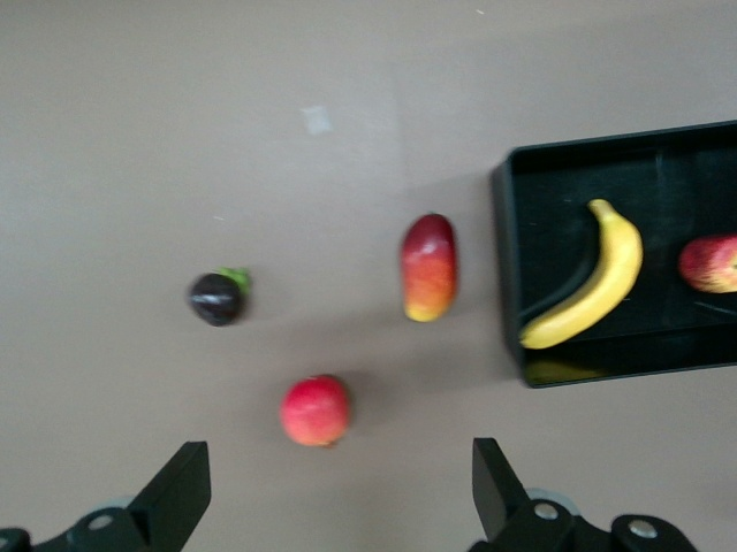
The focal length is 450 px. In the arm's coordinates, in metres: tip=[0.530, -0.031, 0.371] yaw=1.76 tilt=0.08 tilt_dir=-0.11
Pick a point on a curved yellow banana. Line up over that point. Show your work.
Curved yellow banana: at (593, 282)
Going straight down, the gripper lands at: (370, 282)
Error right in the picture: about 0.261 m
Error up in the picture: about -0.004 m
Picture right, in the arm's axes = (cos(yaw), sin(yaw)) = (cos(1.76), sin(1.76)) = (-0.188, 0.982)
Picture up, in the arm's axes = (-sin(yaw), cos(yaw)) = (-0.982, -0.188)
Move = error right * picture right + error up * picture up = 0.261 * (-0.188, 0.982) + (-0.004) * (-0.982, -0.188) = (-0.045, 0.257) m
Goal = tip + move = (0.530, -0.031) + (-0.045, 0.257) = (0.485, 0.226) m
Length of the move = sqrt((-0.045)^2 + 0.257^2) = 0.261 m
Already lined up (within 0.02 m)? 0.261 >= 0.02, so no
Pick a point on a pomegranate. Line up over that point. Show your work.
Pomegranate: at (316, 411)
Going straight down, the gripper lands at: (370, 282)
Error right in the picture: about -0.062 m
Error up in the picture: about -0.133 m
Picture right, in the arm's axes = (cos(yaw), sin(yaw)) = (cos(1.76), sin(1.76)) = (-0.188, 0.982)
Picture up, in the arm's axes = (-sin(yaw), cos(yaw)) = (-0.982, -0.188)
Move = error right * picture right + error up * picture up = -0.062 * (-0.188, 0.982) + (-0.133) * (-0.982, -0.188) = (0.142, -0.036) m
Goal = tip + move = (0.530, -0.031) + (0.142, -0.036) = (0.672, -0.067) m
Length of the move = sqrt(0.142^2 + (-0.036)^2) = 0.146 m
Already lined up (within 0.02 m)? 0.146 >= 0.02, so no
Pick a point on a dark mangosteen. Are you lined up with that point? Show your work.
Dark mangosteen: at (215, 298)
Going straight down, the gripper lands at: (370, 282)
Error right in the picture: about -0.167 m
Error up in the picture: about -0.006 m
Picture right, in the arm's axes = (cos(yaw), sin(yaw)) = (cos(1.76), sin(1.76)) = (-0.188, 0.982)
Picture up, in the arm's axes = (-sin(yaw), cos(yaw)) = (-0.982, -0.188)
Move = error right * picture right + error up * picture up = -0.167 * (-0.188, 0.982) + (-0.006) * (-0.982, -0.188) = (0.037, -0.163) m
Goal = tip + move = (0.530, -0.031) + (0.037, -0.163) = (0.567, -0.194) m
Length of the move = sqrt(0.037^2 + (-0.163)^2) = 0.167 m
Lined up (within 0.02 m)? 0.167 >= 0.02, so no
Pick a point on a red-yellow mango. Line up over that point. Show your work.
Red-yellow mango: at (430, 267)
Going straight down, the gripper lands at: (370, 282)
Error right in the picture: about 0.066 m
Error up in the picture: about 0.023 m
Picture right, in the arm's axes = (cos(yaw), sin(yaw)) = (cos(1.76), sin(1.76)) = (-0.188, 0.982)
Picture up, in the arm's axes = (-sin(yaw), cos(yaw)) = (-0.982, -0.188)
Move = error right * picture right + error up * picture up = 0.066 * (-0.188, 0.982) + 0.023 * (-0.982, -0.188) = (-0.035, 0.060) m
Goal = tip + move = (0.530, -0.031) + (-0.035, 0.060) = (0.495, 0.029) m
Length of the move = sqrt((-0.035)^2 + 0.060^2) = 0.069 m
Already lined up (within 0.02 m)? 0.069 >= 0.02, so no
